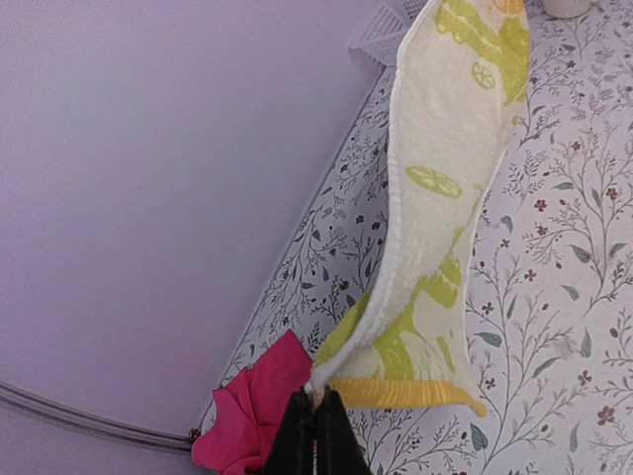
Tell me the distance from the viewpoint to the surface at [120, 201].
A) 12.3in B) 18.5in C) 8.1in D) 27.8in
B

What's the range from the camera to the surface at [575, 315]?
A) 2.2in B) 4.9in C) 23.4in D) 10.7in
D

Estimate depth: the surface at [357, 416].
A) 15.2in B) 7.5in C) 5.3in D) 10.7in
A

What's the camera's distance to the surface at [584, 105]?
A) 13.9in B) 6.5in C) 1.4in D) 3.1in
A

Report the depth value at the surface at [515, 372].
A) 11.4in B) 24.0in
A

